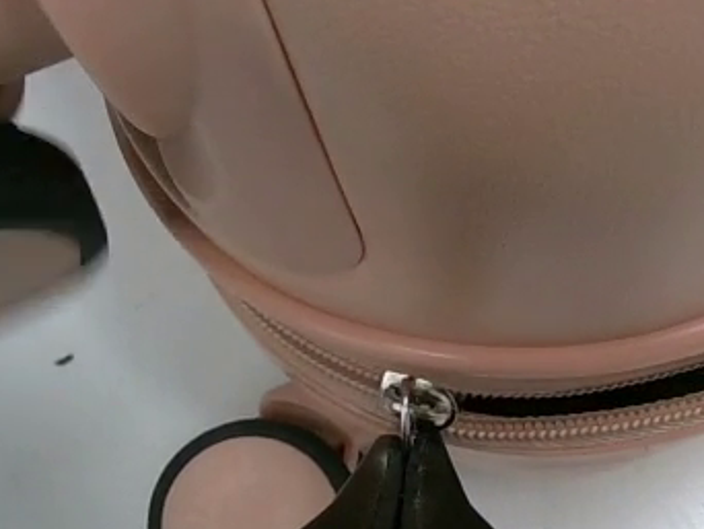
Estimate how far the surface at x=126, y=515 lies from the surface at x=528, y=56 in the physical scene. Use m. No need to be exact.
approx. 0.23 m
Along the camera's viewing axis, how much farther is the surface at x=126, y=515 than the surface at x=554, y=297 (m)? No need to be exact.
approx. 0.15 m
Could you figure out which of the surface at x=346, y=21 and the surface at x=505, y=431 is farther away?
the surface at x=505, y=431
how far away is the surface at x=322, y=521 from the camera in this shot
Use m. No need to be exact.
approx. 0.10 m
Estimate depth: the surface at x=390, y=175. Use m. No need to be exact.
approx. 0.10 m
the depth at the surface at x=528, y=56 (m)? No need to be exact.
approx. 0.08 m
